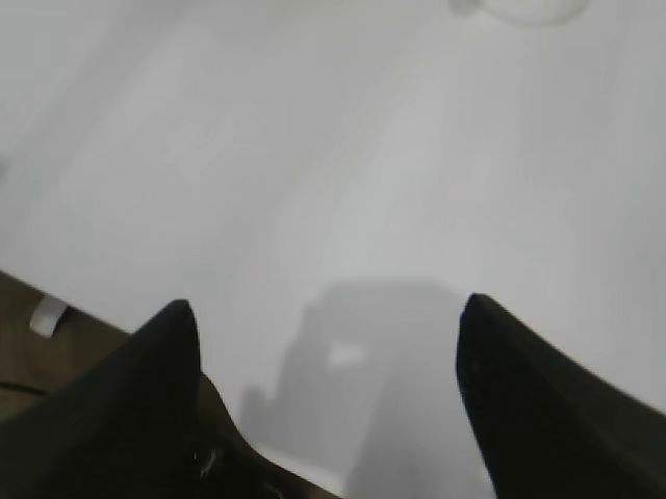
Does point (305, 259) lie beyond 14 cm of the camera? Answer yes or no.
yes

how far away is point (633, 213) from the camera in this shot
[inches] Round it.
around 10 in

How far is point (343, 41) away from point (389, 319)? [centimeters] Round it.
around 18 cm

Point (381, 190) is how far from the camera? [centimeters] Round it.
around 28 cm

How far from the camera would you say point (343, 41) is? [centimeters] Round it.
around 32 cm

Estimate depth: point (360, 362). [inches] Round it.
around 10 in

